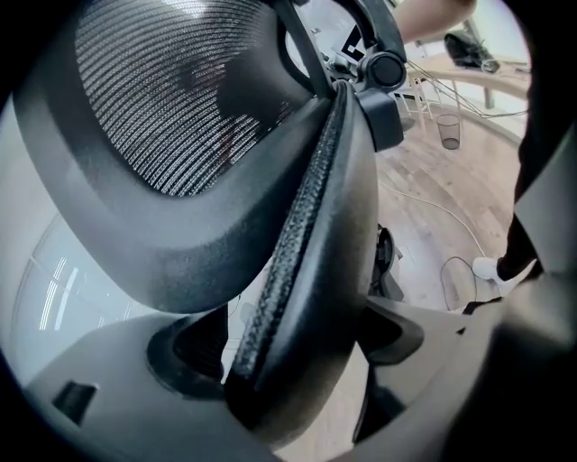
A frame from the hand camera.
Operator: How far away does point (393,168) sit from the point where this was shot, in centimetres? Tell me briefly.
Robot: 103.7 centimetres, roughly.
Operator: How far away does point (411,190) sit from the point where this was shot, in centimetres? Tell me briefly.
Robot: 84.0 centimetres, roughly.
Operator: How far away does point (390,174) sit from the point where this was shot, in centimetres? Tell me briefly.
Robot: 103.3 centimetres, roughly.
